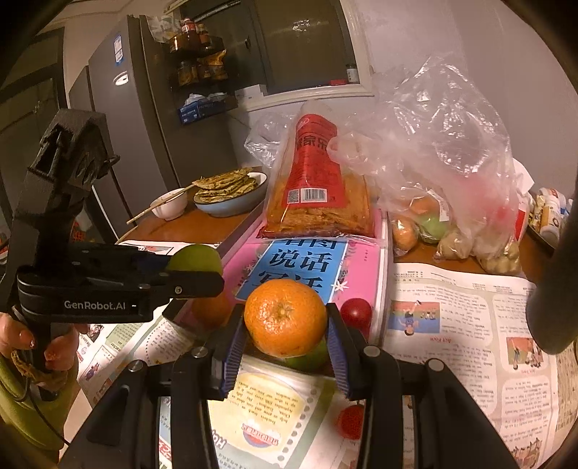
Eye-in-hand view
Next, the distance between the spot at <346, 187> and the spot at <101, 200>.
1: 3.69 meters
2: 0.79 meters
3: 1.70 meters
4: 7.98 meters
3
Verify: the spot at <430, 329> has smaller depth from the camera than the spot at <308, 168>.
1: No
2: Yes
2
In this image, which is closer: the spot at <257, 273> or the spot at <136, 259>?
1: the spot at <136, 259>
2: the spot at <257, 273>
1
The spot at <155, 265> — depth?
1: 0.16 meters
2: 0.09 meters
1
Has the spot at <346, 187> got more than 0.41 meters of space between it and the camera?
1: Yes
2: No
2
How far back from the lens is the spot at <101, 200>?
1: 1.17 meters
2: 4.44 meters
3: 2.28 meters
1
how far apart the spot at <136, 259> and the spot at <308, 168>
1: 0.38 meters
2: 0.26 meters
2
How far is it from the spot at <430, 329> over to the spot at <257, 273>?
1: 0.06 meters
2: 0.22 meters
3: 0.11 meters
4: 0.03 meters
2
